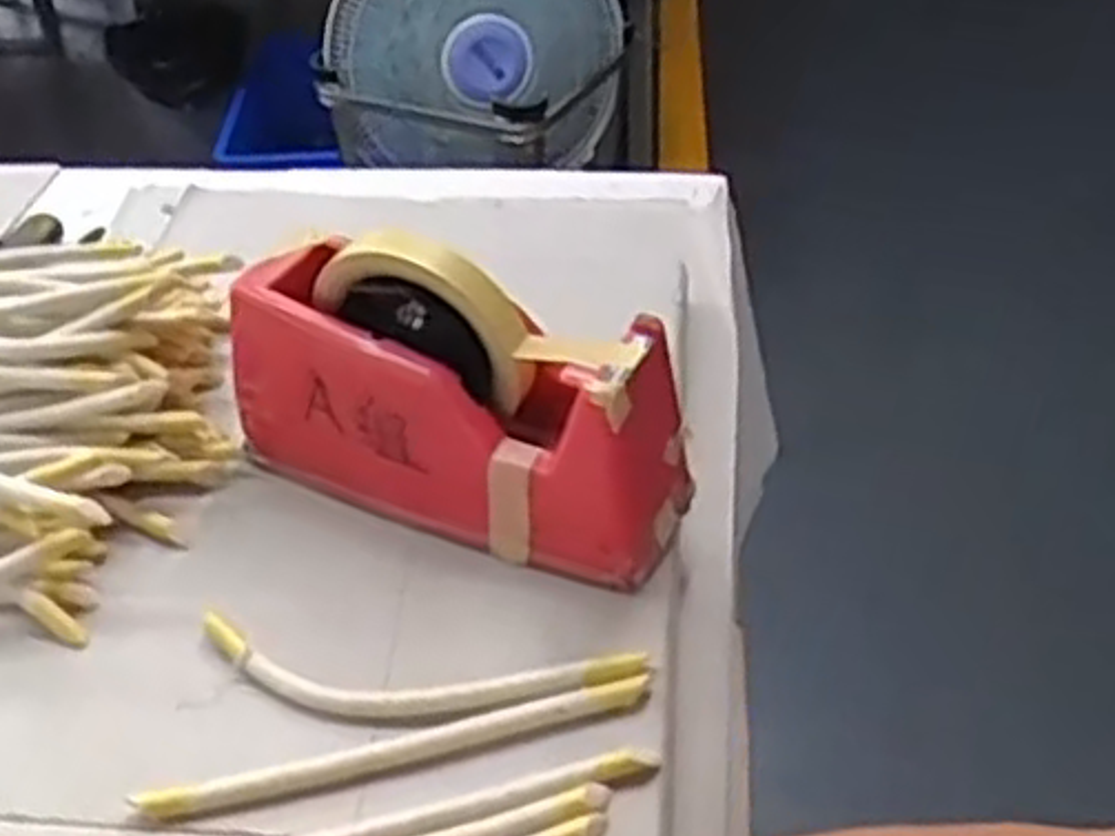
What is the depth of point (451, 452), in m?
0.538
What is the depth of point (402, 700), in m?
0.503
